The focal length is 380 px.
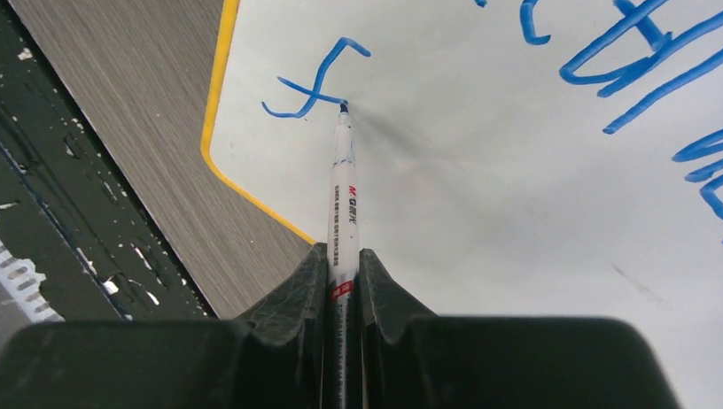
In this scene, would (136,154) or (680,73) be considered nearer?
(680,73)

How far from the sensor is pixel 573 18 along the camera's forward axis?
0.335ft

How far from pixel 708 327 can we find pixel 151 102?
343mm

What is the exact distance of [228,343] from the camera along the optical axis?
0.04m

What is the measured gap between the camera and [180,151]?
281 millimetres

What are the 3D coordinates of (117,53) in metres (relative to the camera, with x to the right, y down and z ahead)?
(-0.173, -0.107, 0.266)

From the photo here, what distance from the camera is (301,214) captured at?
26.0 centimetres

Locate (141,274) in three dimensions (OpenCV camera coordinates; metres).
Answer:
(-0.174, 0.056, 0.297)

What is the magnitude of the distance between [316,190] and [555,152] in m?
0.13

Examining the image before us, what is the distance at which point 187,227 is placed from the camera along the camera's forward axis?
292 millimetres

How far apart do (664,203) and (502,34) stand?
80 millimetres

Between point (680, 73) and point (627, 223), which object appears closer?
point (680, 73)

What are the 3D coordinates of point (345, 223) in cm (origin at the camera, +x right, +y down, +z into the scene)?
(-0.5, 0.6, 12.6)

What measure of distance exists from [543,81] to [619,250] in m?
0.08

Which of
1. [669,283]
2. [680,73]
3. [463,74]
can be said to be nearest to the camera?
[680,73]

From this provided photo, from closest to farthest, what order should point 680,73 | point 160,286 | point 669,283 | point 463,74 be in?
point 680,73 → point 463,74 → point 669,283 → point 160,286

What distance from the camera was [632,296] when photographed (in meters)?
0.17

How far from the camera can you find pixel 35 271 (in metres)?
0.29

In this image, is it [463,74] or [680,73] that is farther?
[463,74]

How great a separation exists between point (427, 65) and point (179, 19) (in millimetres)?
217

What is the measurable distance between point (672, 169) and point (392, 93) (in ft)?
0.31

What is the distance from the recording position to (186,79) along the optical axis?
272 millimetres

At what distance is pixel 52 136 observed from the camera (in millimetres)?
273
